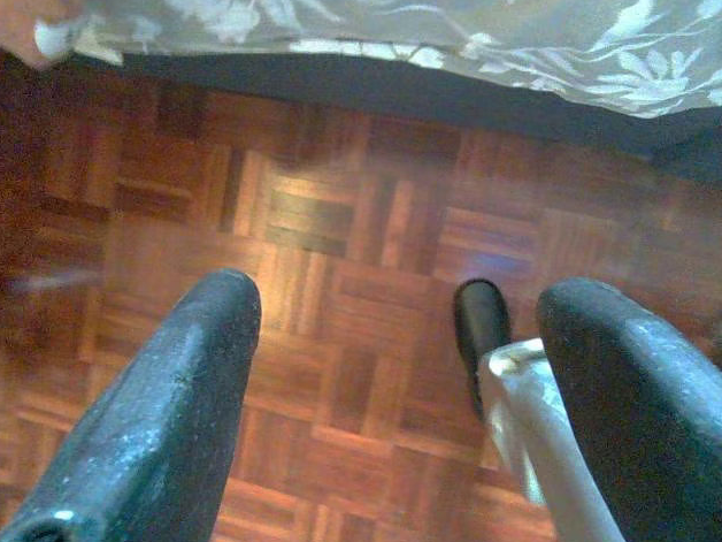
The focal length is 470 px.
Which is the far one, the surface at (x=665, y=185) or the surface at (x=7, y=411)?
The surface at (x=7, y=411).
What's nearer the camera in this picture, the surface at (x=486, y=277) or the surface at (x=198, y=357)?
The surface at (x=198, y=357).
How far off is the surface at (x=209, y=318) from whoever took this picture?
About 7.6 centimeters.
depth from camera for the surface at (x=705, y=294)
About 61.5 centimeters.
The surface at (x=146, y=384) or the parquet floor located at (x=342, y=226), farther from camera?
The parquet floor located at (x=342, y=226).
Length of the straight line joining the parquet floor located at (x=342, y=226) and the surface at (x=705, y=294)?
About 50.6 centimeters.
